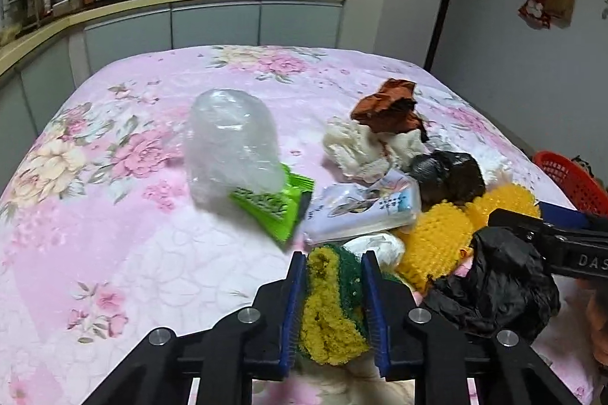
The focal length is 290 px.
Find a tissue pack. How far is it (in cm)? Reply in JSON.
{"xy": [369, 207], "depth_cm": 16.7}
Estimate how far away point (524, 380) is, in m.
0.046
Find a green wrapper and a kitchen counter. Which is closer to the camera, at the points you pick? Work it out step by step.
Green wrapper: pixel (274, 207), depth ≈ 18.6 cm
Kitchen counter: pixel (141, 4), depth ≈ 74.6 cm
Depths: 18.6 < 74.6
Closer: green wrapper
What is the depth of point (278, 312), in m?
0.077
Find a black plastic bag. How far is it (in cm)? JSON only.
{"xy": [497, 288], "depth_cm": 12.5}
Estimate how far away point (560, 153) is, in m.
1.582
